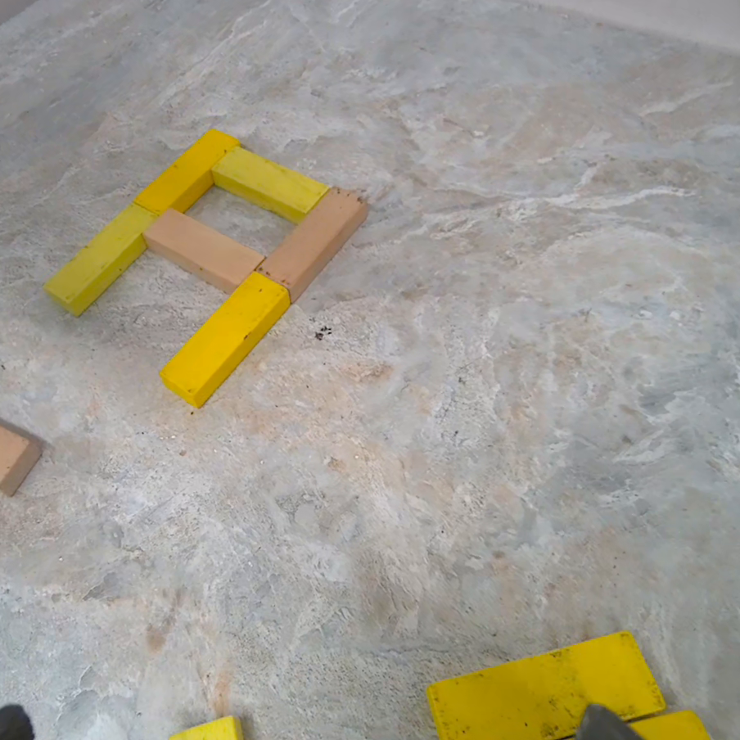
> How long is the yellow block at (506, 708) please? Use m. No need to be exact.
0.09
